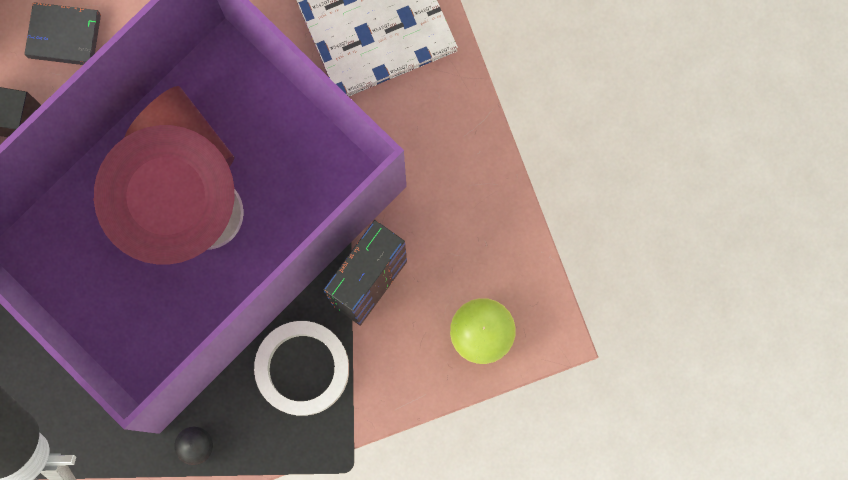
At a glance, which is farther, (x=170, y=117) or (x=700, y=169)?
(x=700, y=169)

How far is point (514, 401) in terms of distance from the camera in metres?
2.594

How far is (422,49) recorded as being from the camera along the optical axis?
6.232 feet

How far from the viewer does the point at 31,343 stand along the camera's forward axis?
1871mm

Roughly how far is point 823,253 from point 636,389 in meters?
0.375

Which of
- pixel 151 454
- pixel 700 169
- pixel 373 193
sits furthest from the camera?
pixel 700 169

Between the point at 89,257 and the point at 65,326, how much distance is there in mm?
84

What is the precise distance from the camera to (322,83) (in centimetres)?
170.7

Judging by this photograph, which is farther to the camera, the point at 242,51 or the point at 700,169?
the point at 700,169

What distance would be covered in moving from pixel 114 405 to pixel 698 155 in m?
1.276

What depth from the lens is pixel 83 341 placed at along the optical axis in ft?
6.130

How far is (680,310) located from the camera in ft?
8.575

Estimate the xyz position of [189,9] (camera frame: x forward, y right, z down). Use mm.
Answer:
(1797, -258, -254)

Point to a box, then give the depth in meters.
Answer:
(62,33), 1.902 meters

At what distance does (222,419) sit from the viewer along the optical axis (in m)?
1.859

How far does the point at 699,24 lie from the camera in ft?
8.788

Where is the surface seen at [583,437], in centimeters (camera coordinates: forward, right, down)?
(258.6, 25.3, 31.3)

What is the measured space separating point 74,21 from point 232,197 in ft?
1.021
